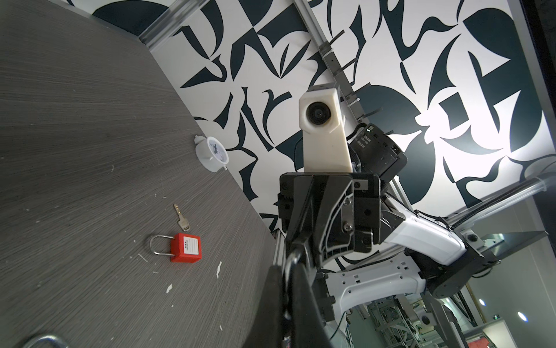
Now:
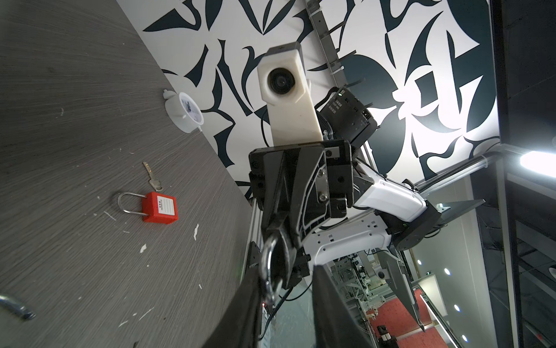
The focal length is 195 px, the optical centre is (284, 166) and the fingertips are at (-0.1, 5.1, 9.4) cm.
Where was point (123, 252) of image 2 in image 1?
[152, 293]
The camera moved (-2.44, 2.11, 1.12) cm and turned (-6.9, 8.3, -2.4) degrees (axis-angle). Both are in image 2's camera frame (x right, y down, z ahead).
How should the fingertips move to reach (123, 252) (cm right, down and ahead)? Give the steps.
Same point in image 1: (152, 293)
Lens distortion: small, but non-square pixels can throw off triangulation
Depth by eye ≈ 23.8 cm
Right of the camera ≈ -19.8 cm
Down from the camera ≈ 9.9 cm
From the fingertips = (right, down, depth) - fingertips = (-19.8, 9.9, 23.8) - (-0.1, 5.1, 9.4) = (-19.7, 4.8, 14.4) cm
Is that point where the fingertips would close? no
